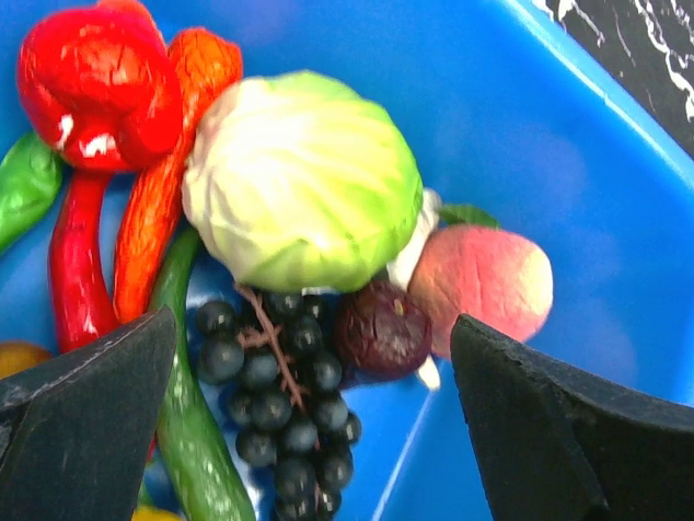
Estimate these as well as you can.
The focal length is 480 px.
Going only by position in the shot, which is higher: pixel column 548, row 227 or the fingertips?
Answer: Pixel column 548, row 227
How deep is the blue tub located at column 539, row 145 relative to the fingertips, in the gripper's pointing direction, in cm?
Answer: 9.2 cm
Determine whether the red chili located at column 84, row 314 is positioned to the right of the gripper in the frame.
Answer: Nope
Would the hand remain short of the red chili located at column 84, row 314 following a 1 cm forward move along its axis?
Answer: Yep
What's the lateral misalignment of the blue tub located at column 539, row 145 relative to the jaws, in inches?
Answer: Right: 3.9 in
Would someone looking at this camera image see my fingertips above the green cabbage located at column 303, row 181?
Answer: Nope
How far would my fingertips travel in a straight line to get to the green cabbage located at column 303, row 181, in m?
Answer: 0.052 m
